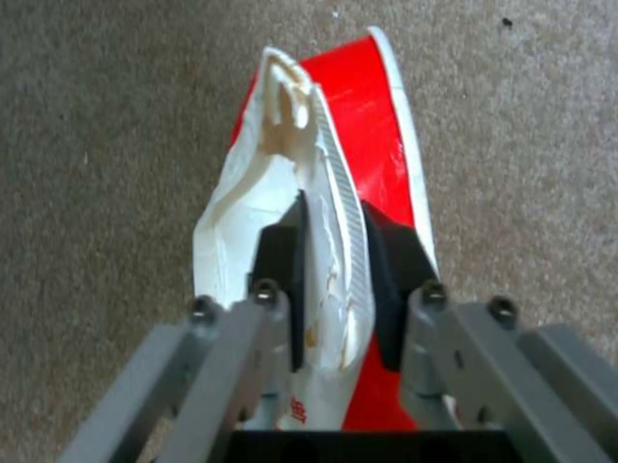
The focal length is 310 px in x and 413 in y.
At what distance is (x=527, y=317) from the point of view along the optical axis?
14.7 centimetres

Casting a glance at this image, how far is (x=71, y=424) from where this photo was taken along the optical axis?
0.142m
